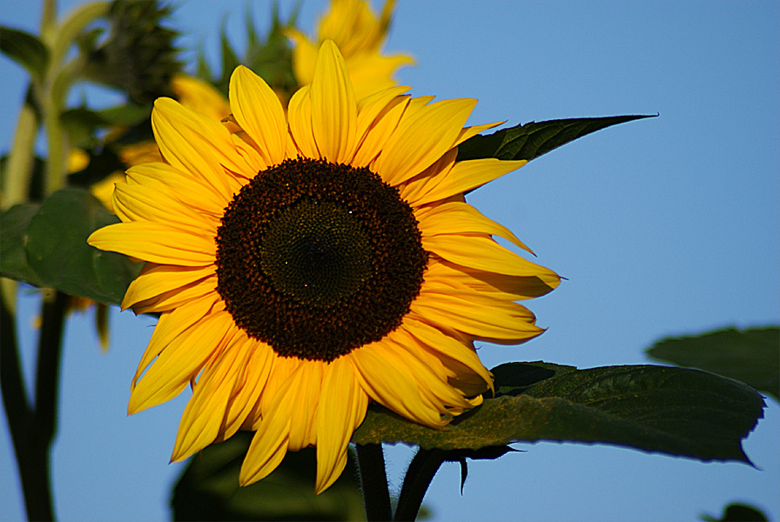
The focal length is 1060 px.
The sunflower bloom at pixel x=315, y=267 is roughly 154 mm across.
The flower disk florets is roughly 77 mm across.
